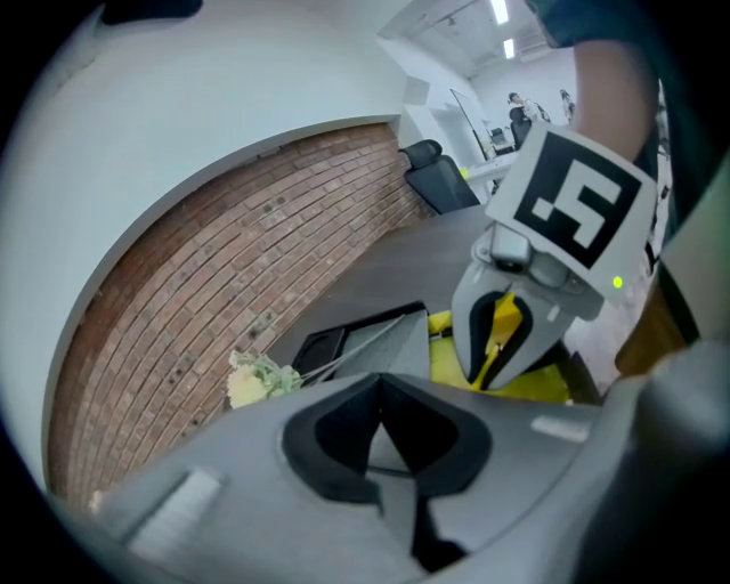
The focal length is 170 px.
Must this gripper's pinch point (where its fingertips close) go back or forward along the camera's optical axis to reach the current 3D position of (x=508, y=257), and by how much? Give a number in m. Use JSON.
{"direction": "back", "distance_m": 0.022}

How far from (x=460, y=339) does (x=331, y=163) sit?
39.60 inches

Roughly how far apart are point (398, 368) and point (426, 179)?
1036 millimetres

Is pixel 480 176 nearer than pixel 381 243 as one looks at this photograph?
No

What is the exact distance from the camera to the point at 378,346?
245 mm

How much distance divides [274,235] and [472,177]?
1402 millimetres

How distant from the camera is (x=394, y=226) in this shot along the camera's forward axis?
1064mm

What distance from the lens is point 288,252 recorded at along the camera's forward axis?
701 mm

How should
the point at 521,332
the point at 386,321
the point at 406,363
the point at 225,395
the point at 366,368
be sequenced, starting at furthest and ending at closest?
1. the point at 225,395
2. the point at 386,321
3. the point at 366,368
4. the point at 406,363
5. the point at 521,332

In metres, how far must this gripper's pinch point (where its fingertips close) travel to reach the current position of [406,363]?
0.103

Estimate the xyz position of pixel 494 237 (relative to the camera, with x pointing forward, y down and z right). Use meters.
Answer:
(0.092, -0.033, 0.078)

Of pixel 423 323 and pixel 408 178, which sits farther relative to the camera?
pixel 408 178

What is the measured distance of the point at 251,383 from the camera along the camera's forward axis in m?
0.194

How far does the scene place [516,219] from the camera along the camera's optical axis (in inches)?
3.14

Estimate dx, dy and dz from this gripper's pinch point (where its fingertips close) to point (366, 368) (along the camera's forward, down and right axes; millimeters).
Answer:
(113, 55, -13)

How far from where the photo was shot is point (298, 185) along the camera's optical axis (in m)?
0.700

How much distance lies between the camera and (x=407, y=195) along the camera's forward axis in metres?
1.140

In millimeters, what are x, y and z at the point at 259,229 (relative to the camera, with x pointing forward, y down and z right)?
(623, -251, -459)

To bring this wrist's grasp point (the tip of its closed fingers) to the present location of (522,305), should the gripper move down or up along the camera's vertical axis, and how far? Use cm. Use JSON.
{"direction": "up", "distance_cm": 4.2}

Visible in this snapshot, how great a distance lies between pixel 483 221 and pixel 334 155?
0.818 metres

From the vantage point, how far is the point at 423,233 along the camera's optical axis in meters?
0.685

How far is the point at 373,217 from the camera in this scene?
0.965 m

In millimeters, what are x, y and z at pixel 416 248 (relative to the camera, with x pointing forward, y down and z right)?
(606, -154, 171)

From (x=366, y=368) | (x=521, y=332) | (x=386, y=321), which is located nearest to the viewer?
(x=521, y=332)

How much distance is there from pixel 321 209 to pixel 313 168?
0.224m

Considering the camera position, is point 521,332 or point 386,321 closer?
point 521,332

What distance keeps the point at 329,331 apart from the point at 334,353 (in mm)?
67
